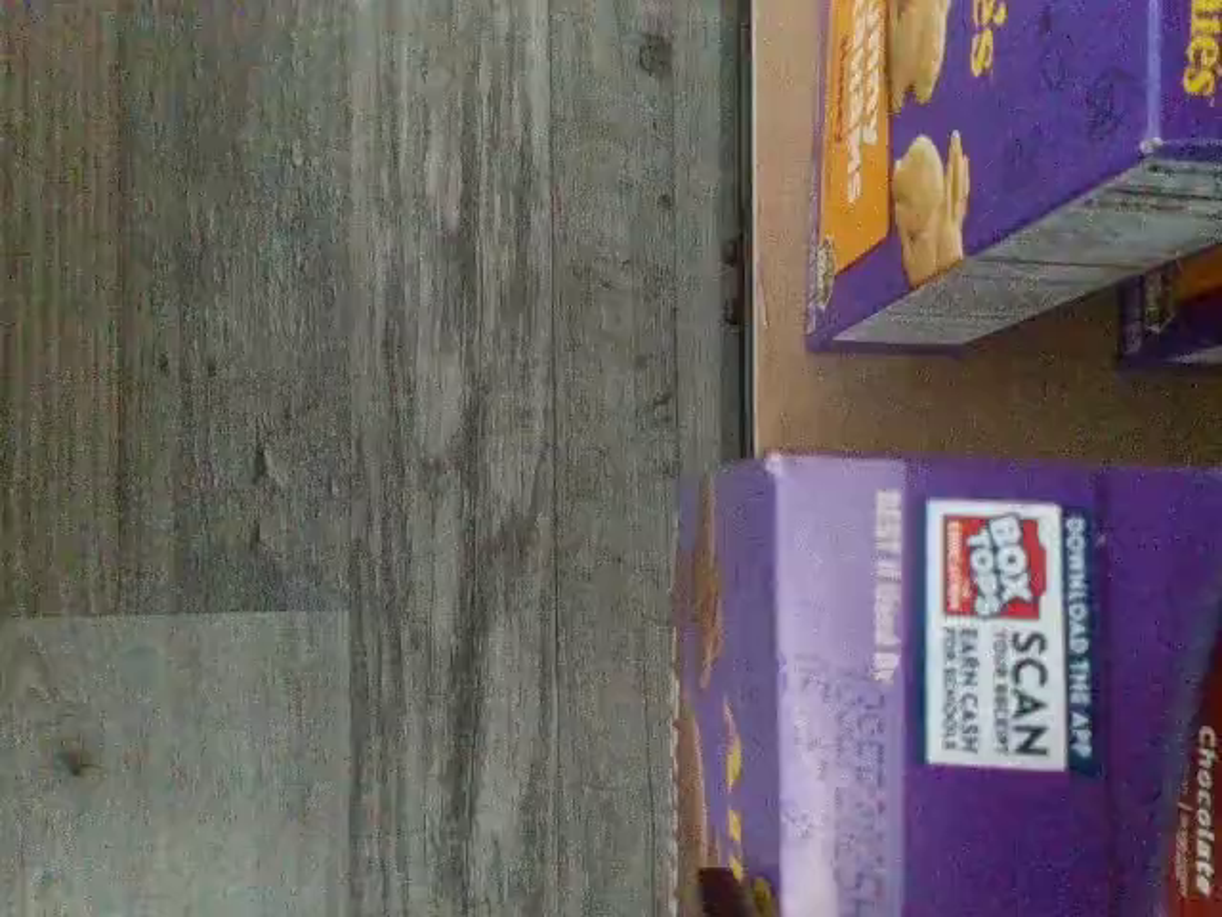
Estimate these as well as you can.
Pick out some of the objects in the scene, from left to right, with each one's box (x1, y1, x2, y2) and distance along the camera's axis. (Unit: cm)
- brown cardboard box: [752, 0, 1222, 464]; 38.2 cm
- purple snack box: [808, 0, 1222, 350]; 23.6 cm

